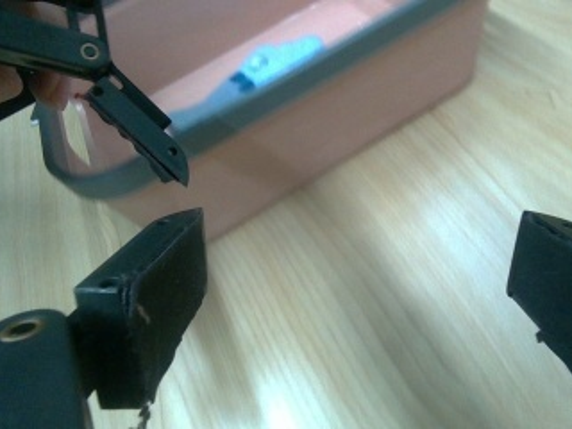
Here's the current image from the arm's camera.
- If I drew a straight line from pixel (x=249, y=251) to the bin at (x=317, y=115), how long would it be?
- 9.2 cm
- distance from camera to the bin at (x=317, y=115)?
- 20.8 cm
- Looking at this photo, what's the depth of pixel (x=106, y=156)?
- 25.1 cm
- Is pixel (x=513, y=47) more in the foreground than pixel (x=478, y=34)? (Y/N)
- N
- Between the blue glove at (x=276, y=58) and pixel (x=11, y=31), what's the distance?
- 20.5 cm
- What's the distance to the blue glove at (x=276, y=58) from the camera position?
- 29.4 cm
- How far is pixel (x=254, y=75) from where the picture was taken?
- 28.4 cm
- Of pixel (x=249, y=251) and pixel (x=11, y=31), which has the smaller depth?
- pixel (x=11, y=31)
